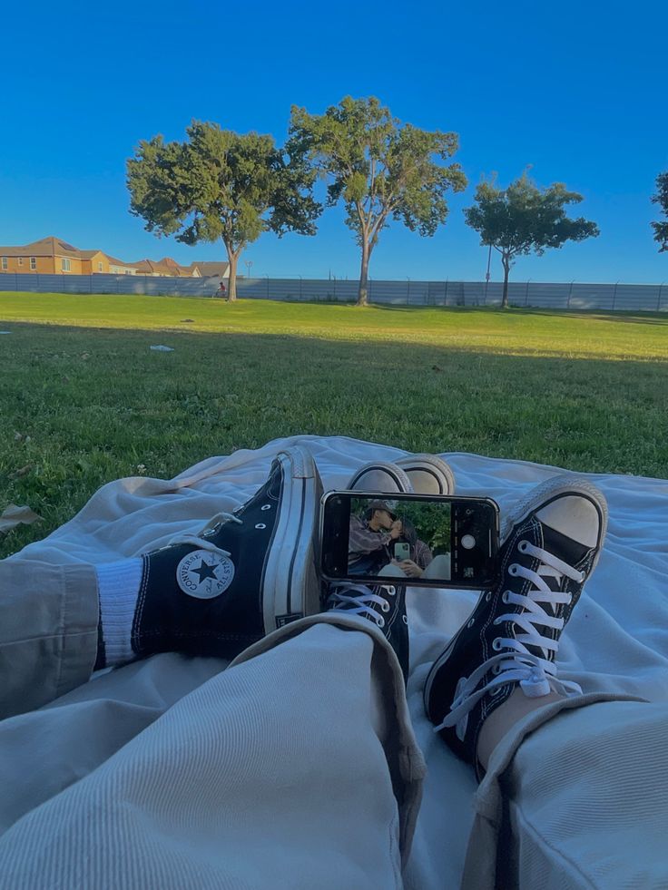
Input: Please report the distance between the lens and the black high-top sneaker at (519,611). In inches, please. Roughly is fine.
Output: About 25 inches.
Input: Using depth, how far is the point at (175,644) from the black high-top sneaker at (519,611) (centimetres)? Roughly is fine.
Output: About 30 centimetres.
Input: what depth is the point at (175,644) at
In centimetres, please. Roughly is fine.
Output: About 64 centimetres.
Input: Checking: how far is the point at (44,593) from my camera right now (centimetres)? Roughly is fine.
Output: About 57 centimetres.
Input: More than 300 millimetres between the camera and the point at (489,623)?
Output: Yes.
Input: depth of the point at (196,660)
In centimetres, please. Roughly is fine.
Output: About 65 centimetres.
